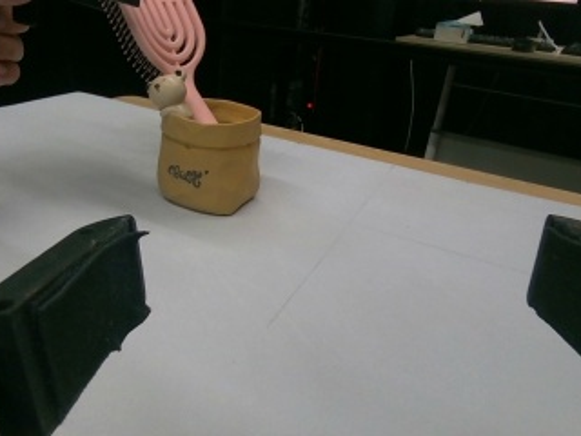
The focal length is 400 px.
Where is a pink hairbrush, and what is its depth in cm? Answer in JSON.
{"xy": [160, 29], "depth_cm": 30.4}
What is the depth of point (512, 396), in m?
0.189
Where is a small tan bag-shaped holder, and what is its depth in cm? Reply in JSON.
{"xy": [207, 173], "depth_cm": 29.8}
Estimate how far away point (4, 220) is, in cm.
29.0
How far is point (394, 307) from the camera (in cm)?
23.8
